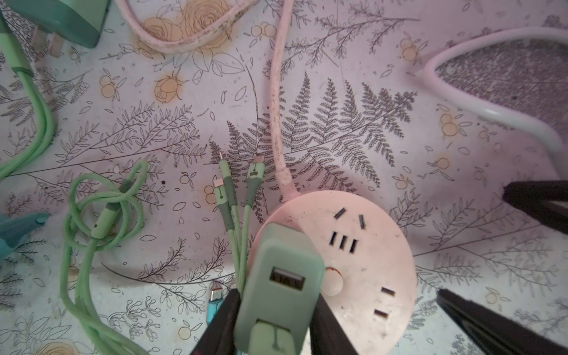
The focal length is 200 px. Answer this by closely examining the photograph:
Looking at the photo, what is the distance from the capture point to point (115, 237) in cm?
14.2

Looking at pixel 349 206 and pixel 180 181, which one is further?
pixel 180 181

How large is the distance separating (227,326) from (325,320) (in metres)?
0.035

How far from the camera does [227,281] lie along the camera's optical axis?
14.4 centimetres

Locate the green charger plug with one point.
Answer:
[282, 261]

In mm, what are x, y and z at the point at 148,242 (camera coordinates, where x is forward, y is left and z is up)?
(145, 93, -39)

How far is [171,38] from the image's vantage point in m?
0.147

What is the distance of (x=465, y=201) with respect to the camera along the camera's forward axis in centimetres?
14.4

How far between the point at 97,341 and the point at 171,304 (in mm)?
52

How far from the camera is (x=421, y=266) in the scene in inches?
5.64

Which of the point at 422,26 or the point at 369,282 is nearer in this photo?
the point at 369,282

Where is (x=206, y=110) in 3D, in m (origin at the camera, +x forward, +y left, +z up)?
(0.146, 0.051, 0.051)

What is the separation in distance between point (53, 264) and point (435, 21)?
325 millimetres

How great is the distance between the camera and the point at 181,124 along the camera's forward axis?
146 millimetres

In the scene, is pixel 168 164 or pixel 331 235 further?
pixel 168 164

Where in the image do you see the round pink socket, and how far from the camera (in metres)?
[362,261], 0.104 metres

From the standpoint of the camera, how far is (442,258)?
0.143m

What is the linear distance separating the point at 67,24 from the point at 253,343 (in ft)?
0.680

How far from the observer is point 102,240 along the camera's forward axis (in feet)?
0.460
